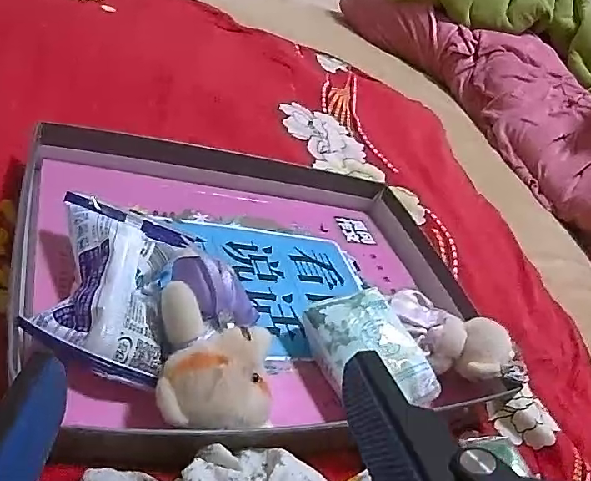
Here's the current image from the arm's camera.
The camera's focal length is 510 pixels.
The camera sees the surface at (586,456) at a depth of 35.6 cm.
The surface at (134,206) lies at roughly 32.7 cm from the camera.
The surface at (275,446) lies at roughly 21.6 cm from the camera.
